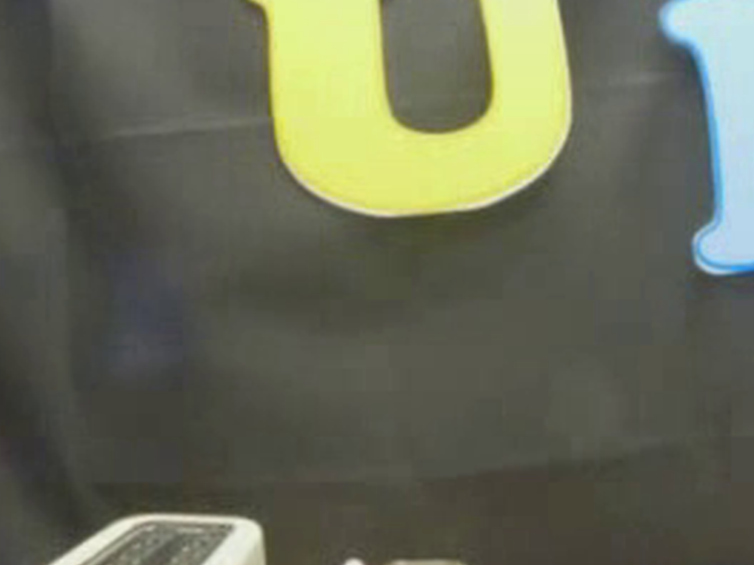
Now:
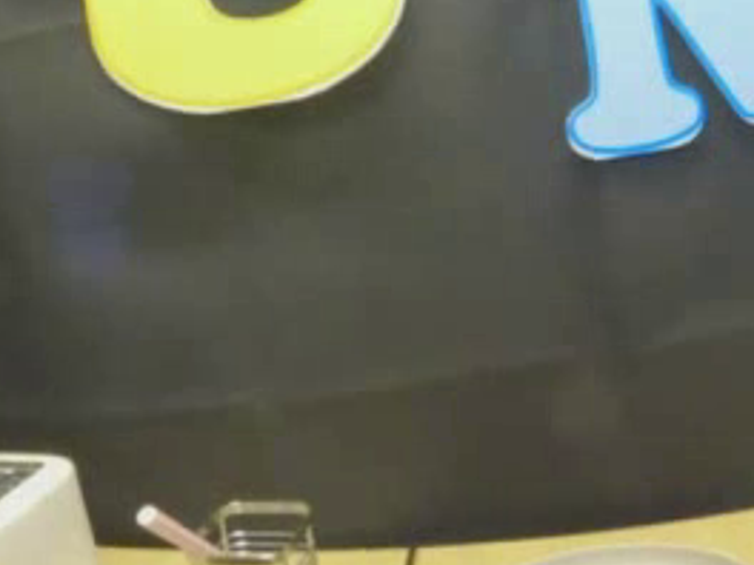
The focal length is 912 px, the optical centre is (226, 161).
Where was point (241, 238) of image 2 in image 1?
[403, 327]
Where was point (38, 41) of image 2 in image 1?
[221, 136]
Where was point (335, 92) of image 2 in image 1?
[501, 205]
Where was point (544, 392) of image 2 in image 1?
[657, 471]
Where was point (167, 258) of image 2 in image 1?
[331, 342]
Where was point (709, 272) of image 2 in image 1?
out of view
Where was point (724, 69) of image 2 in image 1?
out of view
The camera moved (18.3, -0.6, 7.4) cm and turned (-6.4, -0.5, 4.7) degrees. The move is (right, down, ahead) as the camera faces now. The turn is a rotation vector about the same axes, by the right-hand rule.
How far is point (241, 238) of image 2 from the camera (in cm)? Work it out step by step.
In image 1: (403, 327)
Lens distortion: too large to triangulate
Depth by eye ≈ 83.1 cm
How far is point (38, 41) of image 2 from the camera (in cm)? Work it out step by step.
In image 1: (221, 136)
Lens distortion: too large to triangulate
Depth by eye ≈ 88.6 cm
